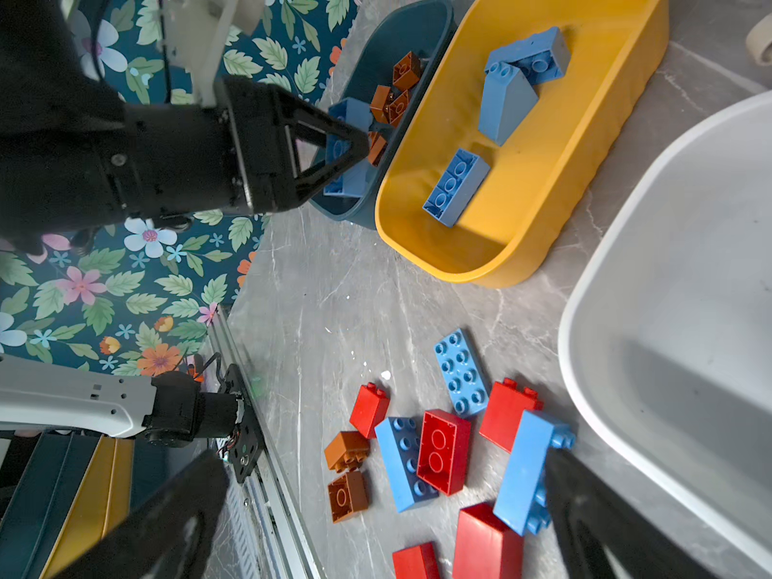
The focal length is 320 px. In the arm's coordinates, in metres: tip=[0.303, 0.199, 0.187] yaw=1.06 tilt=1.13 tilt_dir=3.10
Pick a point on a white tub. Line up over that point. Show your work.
White tub: pixel (693, 324)
Where the gripper would land: (567, 465)
Offset right in the picture ≈ 0.083 m
Offset up in the picture ≈ 0.067 m
Picture right, in the arm's axes = (cos(yaw), sin(yaw)) = (cos(1.06), sin(1.06)) = (0.489, 0.872)
Picture up, in the arm's axes = (-sin(yaw), cos(yaw)) = (-0.872, 0.489)
Move = offset right * picture right + offset up * picture up = 0.083 * (0.489, 0.872) + 0.067 * (-0.872, 0.489) = (-0.018, 0.105) m
Target = tip + move = (0.303, 0.199) + (-0.018, 0.105) = (0.285, 0.304) m
Distance to move = sqrt((-0.018)^2 + 0.105^2) = 0.107 m
Lined up to begin with (within 0.02 m)? 0.107 >= 0.02, so no
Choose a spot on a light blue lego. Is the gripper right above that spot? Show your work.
Light blue lego: pixel (519, 509)
Where the gripper would land: (567, 465)
Offset right in the picture ≈ -0.024 m
Offset up in the picture ≈ -0.021 m
Picture right, in the arm's axes = (cos(yaw), sin(yaw)) = (cos(1.06), sin(1.06)) = (0.489, 0.872)
Picture up, in the arm's axes = (-sin(yaw), cos(yaw)) = (-0.872, 0.489)
Move = offset right * picture right + offset up * picture up = -0.024 * (0.489, 0.872) + (-0.021) * (-0.872, 0.489) = (0.007, -0.031) m
Target = tip + move = (0.303, 0.199) + (0.007, -0.031) = (0.310, 0.168) m
Distance to move = sqrt(0.007^2 + (-0.031)^2) = 0.032 m
Lined up (within 0.02 m)? 0.032 >= 0.02, so no
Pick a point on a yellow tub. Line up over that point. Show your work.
Yellow tub: pixel (503, 264)
Where the gripper would land: (567, 465)
Offset right in the picture ≈ 0.008 m, after correcting for the viewing angle (in raw pixels, the point is left of the landing spot)
Offset up in the picture ≈ 0.106 m
Picture right, in the arm's axes = (cos(yaw), sin(yaw)) = (cos(1.06), sin(1.06)) = (0.489, 0.872)
Picture up, in the arm's axes = (-sin(yaw), cos(yaw)) = (-0.872, 0.489)
Move = offset right * picture right + offset up * picture up = 0.008 * (0.489, 0.872) + 0.106 * (-0.872, 0.489) = (-0.089, 0.059) m
Target = tip + move = (0.303, 0.199) + (-0.089, 0.059) = (0.214, 0.258) m
Distance to move = sqrt((-0.089)^2 + 0.059^2) = 0.107 m
Lined up to begin with (within 0.02 m)? 0.107 >= 0.02, so no
